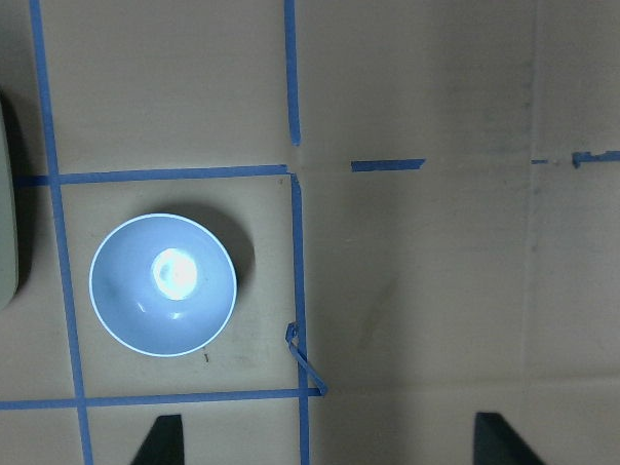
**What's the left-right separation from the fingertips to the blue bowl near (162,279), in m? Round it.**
The lateral offset of the blue bowl near (162,279) from the gripper fingertips is 0.15 m to the left.

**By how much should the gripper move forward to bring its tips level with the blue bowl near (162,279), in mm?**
The gripper's remaining advance to be level with the blue bowl near (162,279) is 331 mm.

